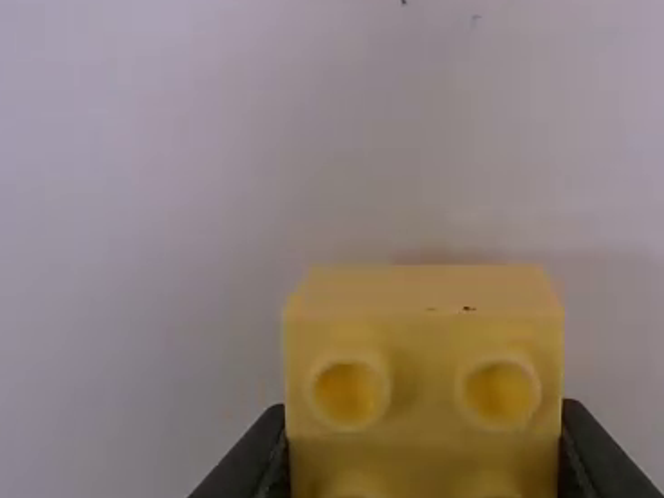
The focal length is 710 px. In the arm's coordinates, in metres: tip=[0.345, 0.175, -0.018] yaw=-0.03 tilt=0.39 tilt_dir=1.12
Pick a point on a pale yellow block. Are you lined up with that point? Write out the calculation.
Pale yellow block: at (424, 468)
Going straight down, the gripper lands at: (427, 444)
Gap right in the image ≈ -0.003 m
Gap up in the image ≈ 0.004 m
Image right, in the arm's axes = (cos(yaw), sin(yaw)) = (cos(-0.03), sin(-0.03)) = (1.000, -0.030)
Image up, in the arm's axes = (-sin(yaw), cos(yaw)) = (0.030, 1.000)
Move = gap right · image right + gap up · image up = -0.003 · (1.000, -0.030) + 0.004 · (0.030, 1.000) = (-0.003, 0.004) m
New position = tip + move = (0.345, 0.175) + (-0.003, 0.004) = (0.342, 0.179) m
Length of the move = √((-0.003)² + 0.004²) = 0.005 m
Lined up (within 0.02 m)? 0.005 < 0.02, so yes
